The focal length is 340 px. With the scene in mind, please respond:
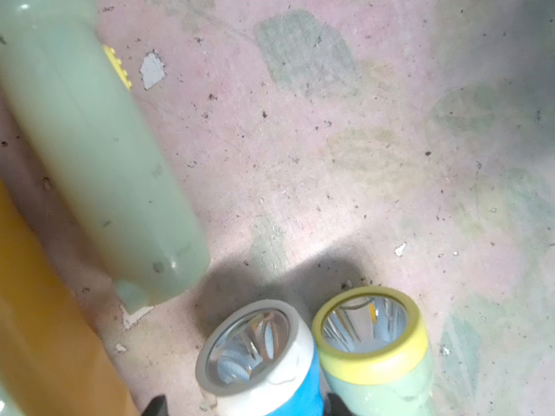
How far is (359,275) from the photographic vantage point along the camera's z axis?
0.169 metres

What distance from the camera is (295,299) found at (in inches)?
6.40

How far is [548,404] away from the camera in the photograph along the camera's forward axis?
0.218 meters

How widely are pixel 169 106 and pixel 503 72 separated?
0.510ft

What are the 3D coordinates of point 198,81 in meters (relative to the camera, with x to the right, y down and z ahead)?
(-0.033, -0.048, 0.134)

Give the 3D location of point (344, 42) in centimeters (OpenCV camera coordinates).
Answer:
(2.8, -6.6, 14.8)

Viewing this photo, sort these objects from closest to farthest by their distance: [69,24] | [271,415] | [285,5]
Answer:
1. [69,24]
2. [271,415]
3. [285,5]

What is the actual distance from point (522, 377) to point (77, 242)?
0.813ft

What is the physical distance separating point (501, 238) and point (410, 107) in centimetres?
8.4

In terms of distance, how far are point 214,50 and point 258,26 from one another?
0.81 inches

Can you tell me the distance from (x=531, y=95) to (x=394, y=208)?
0.085 metres

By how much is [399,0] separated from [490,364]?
0.607ft

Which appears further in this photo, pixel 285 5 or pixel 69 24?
pixel 285 5

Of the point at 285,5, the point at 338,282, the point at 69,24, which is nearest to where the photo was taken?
the point at 69,24

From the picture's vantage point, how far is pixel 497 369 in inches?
7.99

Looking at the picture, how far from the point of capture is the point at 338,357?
0.442 feet

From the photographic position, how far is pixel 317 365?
0.428ft

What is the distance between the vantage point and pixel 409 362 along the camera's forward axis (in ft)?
0.428

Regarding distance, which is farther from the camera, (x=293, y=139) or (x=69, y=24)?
(x=293, y=139)

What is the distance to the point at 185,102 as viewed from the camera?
134 millimetres

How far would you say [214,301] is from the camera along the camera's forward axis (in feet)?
0.499

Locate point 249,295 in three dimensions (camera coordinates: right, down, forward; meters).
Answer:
(-0.014, 0.038, 0.156)
